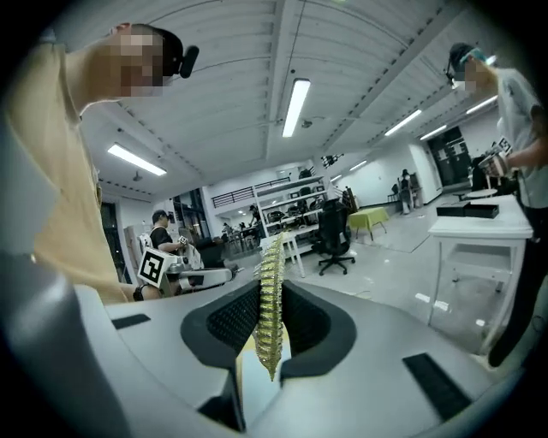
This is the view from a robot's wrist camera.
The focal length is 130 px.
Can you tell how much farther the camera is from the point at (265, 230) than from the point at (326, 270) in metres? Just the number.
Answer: 0.96
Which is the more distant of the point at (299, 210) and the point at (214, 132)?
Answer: point at (299, 210)
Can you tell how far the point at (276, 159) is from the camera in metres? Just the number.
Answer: 3.88
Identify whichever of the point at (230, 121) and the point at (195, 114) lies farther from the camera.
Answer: point at (230, 121)
